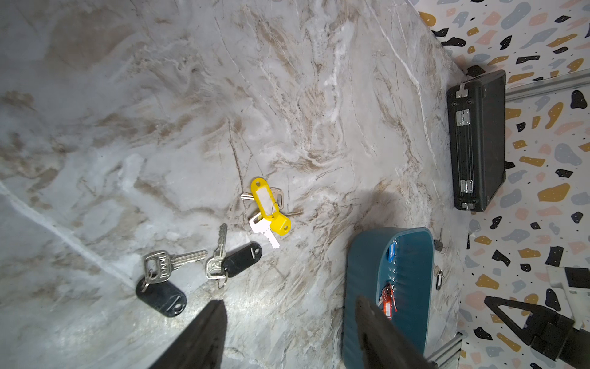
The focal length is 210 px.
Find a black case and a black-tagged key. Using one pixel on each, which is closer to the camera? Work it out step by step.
Black case: at (476, 100), depth ≈ 45.8 cm
Black-tagged key: at (163, 295), depth ≈ 18.9 cm
Comparison: 18.9 < 45.8
Closer to the camera: black-tagged key
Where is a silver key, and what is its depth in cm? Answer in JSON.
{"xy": [160, 263], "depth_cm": 18.8}
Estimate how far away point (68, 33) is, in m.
0.148
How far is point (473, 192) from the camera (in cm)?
52.1
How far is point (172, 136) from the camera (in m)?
0.188
